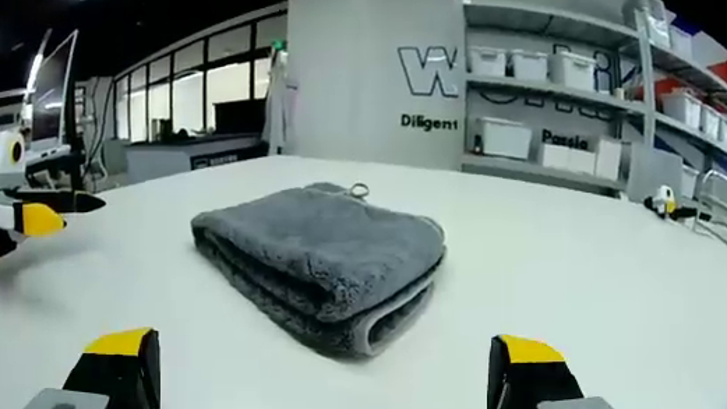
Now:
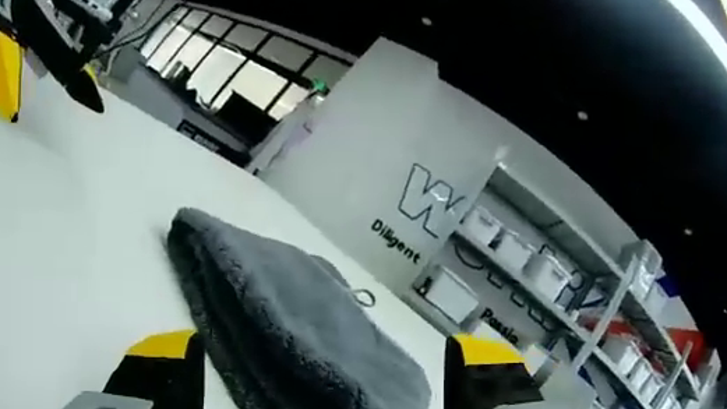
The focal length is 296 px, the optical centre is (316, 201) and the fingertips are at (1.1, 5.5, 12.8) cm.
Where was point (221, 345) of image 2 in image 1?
[249, 286]
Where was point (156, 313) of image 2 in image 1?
[203, 293]
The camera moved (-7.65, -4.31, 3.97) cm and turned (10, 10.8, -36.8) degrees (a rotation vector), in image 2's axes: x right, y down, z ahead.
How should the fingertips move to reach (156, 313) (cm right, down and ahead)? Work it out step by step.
Same point in image 1: (203, 293)
Lens distortion: too large to triangulate
Estimated depth ≈ 19.4 cm
Right of the camera ≈ -12.4 cm
Down from the camera ≈ 8.7 cm
Offset = (right, down, depth) - fingertips = (-12.4, 8.7, 19.4) - (1.1, 5.5, 12.8) = (-13.5, 3.2, 6.6) cm
Would the fingertips close on that exact spot? no
